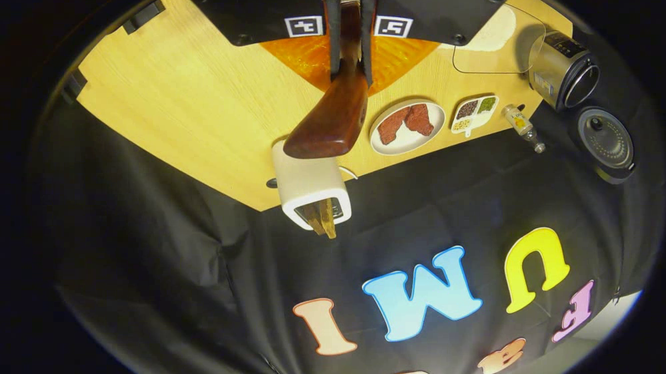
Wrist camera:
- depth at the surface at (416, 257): 63.2 cm
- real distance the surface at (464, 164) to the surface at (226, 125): 74.5 cm
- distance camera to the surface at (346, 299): 65.8 cm
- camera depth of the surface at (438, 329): 52.9 cm
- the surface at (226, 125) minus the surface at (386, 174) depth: -42.2 cm
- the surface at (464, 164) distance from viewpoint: 66.5 cm
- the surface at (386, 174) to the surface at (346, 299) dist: 53.3 cm
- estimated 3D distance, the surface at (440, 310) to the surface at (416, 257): 24.8 cm
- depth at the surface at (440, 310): 54.7 cm
